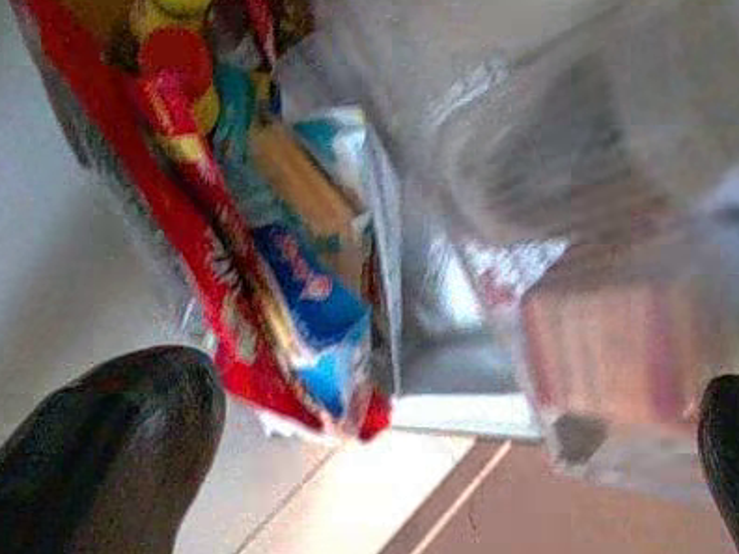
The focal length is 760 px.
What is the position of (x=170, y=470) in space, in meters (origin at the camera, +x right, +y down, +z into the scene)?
(-0.022, 0.022, 0.084)

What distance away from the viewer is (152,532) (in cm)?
7.9

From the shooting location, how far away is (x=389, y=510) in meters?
0.791

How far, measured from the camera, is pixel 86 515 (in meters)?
0.065

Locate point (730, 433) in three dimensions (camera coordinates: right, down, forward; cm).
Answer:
(4.4, 1.9, 9.0)

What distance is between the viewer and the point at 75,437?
0.071 metres

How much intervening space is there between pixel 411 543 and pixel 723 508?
748 millimetres

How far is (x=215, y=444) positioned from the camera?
0.104 m

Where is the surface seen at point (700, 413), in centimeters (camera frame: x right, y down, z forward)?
(4.5, 1.8, 10.0)

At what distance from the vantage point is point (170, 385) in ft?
0.276

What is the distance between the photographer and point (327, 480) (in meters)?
0.767

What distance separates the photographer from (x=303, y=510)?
75.4cm

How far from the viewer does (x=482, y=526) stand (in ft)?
2.697

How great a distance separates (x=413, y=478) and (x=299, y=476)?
0.430 feet
